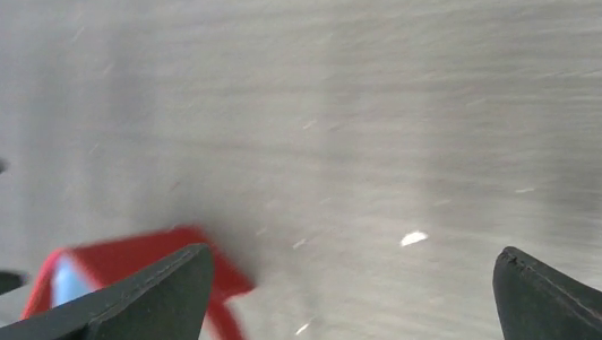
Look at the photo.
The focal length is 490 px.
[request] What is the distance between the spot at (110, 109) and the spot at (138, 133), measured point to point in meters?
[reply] 0.043 m
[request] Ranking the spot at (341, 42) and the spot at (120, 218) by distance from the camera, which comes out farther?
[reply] The spot at (120, 218)
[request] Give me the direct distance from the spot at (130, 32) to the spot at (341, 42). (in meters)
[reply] 0.205 m
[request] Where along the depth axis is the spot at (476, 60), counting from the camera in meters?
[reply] 0.243 m
